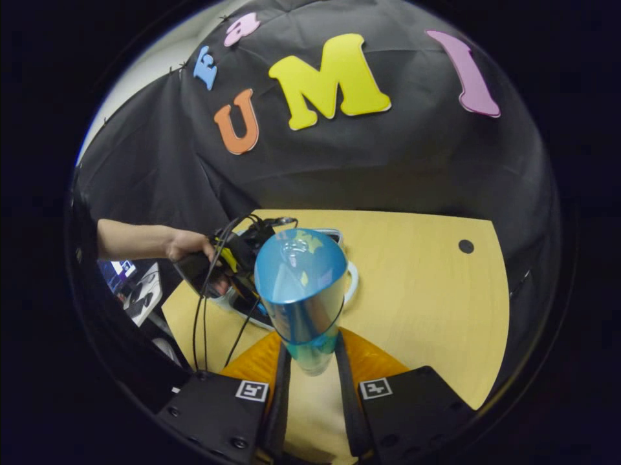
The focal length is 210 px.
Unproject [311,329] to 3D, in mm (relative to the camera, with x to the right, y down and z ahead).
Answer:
(1, 43, 76)

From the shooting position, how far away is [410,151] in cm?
57.8

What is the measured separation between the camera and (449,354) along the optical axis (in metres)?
0.28

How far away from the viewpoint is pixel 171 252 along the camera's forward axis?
322mm

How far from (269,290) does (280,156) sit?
851mm

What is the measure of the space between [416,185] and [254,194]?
741mm

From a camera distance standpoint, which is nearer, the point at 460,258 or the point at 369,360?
the point at 369,360

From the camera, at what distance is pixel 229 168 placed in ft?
3.26

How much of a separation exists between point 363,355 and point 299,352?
3.7 centimetres

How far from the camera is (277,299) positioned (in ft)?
0.21

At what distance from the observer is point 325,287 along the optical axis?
0.07 m

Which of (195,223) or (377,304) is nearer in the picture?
(377,304)

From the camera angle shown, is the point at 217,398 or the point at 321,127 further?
the point at 321,127

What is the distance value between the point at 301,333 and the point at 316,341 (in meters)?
0.01

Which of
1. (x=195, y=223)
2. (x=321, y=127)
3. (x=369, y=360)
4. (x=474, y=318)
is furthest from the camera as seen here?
(x=195, y=223)

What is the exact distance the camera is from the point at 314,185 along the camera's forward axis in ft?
2.73

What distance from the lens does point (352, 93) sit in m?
0.53

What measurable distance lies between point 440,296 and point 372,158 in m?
0.52

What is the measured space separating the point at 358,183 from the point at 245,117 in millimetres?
583

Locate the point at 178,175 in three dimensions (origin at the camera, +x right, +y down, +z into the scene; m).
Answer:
(-0.816, -0.432, 1.111)

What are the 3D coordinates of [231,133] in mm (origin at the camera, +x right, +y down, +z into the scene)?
(-365, -543, 859)

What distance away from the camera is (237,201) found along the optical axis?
44.86 inches

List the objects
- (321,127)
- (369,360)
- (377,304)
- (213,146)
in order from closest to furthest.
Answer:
1. (369,360)
2. (377,304)
3. (321,127)
4. (213,146)
